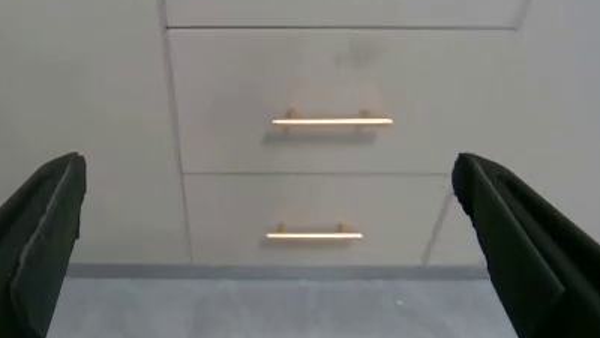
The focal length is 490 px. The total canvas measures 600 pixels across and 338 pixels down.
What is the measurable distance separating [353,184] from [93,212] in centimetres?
41.3

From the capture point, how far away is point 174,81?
61.0 cm

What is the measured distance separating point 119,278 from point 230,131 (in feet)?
1.442

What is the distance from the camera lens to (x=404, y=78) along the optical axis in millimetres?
636

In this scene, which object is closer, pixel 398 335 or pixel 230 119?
pixel 230 119

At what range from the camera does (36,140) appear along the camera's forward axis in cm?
65.4

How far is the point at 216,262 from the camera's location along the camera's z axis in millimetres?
851

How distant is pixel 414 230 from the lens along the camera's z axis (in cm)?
82.7

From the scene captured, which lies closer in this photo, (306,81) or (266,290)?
(306,81)

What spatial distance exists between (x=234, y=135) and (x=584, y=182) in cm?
52.9

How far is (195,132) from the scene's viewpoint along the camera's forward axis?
0.663 meters

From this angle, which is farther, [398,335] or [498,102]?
[398,335]

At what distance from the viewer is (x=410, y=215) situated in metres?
0.803

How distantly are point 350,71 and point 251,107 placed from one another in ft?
0.435

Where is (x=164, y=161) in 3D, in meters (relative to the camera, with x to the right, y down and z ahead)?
(-0.198, -0.011, 0.695)

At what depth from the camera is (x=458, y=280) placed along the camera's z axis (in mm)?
1006

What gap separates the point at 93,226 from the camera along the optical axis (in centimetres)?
78.3

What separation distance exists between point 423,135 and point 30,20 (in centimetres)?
52.1

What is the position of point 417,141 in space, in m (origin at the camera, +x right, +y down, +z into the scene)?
(0.158, -0.037, 0.703)

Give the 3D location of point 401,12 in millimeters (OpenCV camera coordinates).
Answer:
(112, -177, 579)

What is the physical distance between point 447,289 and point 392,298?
11.5 cm
